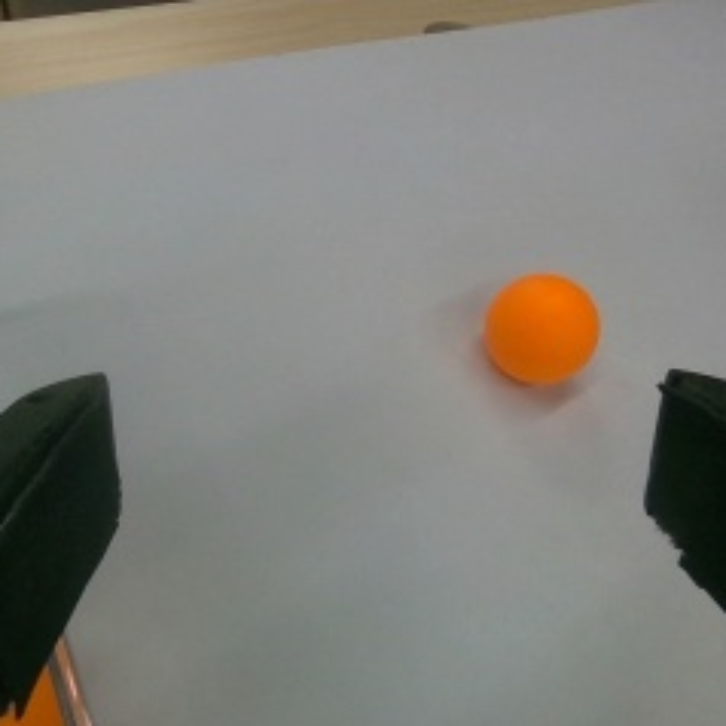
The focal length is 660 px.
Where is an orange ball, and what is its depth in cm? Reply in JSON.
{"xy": [544, 318], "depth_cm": 22.4}
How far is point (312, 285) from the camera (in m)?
0.259
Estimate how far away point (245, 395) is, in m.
0.225
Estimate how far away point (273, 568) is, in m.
0.192
